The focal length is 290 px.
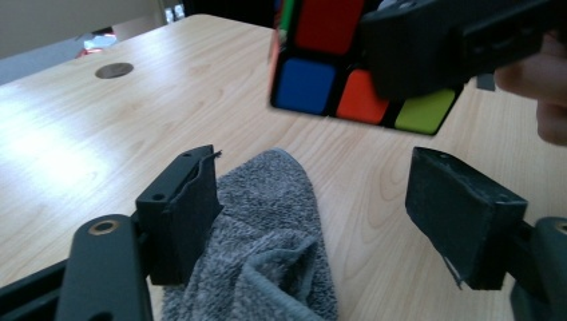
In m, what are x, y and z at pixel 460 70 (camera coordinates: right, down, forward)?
(0.043, -0.022, 0.070)

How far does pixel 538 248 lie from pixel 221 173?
0.713 feet

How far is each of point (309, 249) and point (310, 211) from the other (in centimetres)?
3.9

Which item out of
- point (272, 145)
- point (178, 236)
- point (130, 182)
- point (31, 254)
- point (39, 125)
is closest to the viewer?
point (178, 236)

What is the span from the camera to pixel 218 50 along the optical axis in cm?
44.4

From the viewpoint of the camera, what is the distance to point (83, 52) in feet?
5.839

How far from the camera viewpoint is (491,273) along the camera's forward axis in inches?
2.88

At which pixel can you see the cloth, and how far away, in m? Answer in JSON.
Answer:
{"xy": [268, 234], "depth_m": 0.157}

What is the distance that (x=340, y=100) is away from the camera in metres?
0.082

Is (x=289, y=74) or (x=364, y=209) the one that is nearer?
(x=289, y=74)

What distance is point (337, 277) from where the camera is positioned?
18.2cm

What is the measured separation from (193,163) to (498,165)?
0.912ft

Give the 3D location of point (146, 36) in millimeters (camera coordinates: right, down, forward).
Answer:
(-232, -210, 488)

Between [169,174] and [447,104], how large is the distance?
82mm

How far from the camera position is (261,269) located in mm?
132

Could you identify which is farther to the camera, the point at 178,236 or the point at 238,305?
the point at 238,305

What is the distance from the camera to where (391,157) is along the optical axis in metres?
0.266

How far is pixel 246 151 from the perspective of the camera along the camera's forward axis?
27.1cm
